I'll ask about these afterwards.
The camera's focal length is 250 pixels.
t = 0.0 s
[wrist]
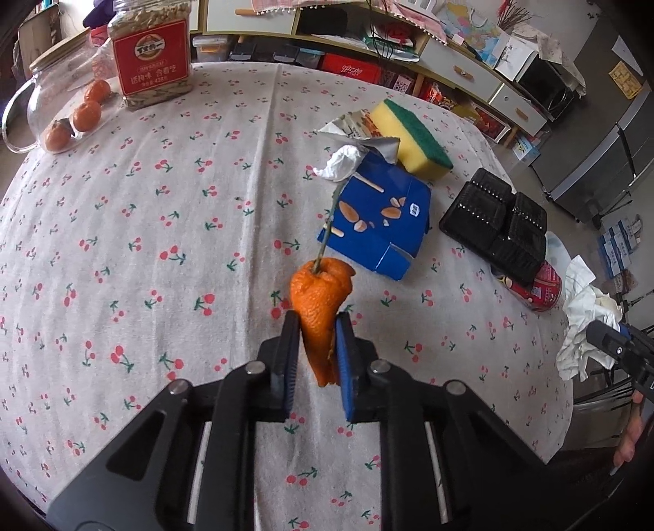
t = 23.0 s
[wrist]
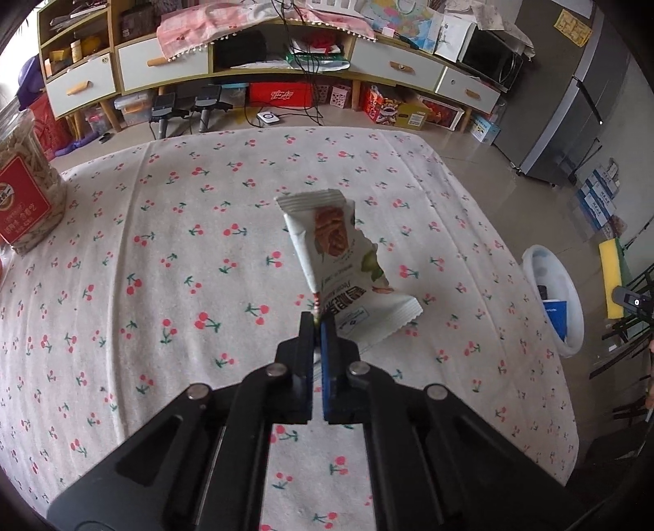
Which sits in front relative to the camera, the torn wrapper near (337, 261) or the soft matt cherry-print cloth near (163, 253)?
The closer one is the torn wrapper.

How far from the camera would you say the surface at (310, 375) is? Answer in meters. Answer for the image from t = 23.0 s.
0.079 meters or so.

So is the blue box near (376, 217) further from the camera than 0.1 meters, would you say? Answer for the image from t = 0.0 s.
Yes.

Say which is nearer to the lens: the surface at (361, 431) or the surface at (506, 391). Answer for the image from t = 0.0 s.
The surface at (361, 431), by the look of it.

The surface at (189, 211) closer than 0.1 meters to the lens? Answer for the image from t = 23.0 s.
No.

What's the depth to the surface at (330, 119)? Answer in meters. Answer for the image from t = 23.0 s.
0.937 meters.

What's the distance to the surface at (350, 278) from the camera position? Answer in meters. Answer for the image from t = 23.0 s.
About 0.134 meters from the camera.

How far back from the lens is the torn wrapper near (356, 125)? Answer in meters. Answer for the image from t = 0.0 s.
0.224 meters or so.

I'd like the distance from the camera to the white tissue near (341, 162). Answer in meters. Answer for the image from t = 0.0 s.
It's about 0.181 meters away.

